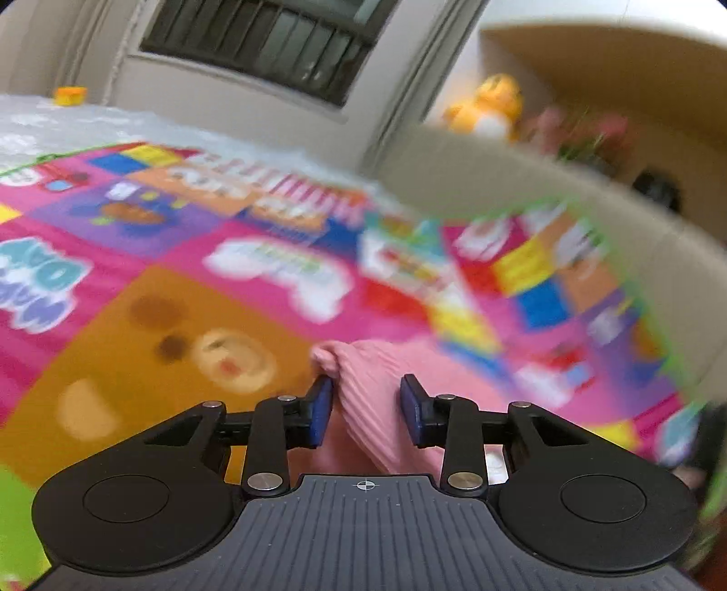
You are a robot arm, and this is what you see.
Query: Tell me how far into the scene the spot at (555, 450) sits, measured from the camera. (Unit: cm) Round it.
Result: Roughly 6 cm from the viewpoint.
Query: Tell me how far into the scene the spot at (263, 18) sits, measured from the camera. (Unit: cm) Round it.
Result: Roughly 146 cm from the viewpoint.
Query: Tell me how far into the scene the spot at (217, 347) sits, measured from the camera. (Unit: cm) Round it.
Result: Roughly 20 cm from the viewpoint.
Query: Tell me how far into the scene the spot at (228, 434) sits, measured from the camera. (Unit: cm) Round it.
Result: Roughly 9 cm from the viewpoint.
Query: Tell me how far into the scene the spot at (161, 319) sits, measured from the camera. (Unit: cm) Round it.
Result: Roughly 19 cm from the viewpoint.
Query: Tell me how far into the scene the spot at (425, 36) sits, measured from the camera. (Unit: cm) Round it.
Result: Roughly 162 cm from the viewpoint.
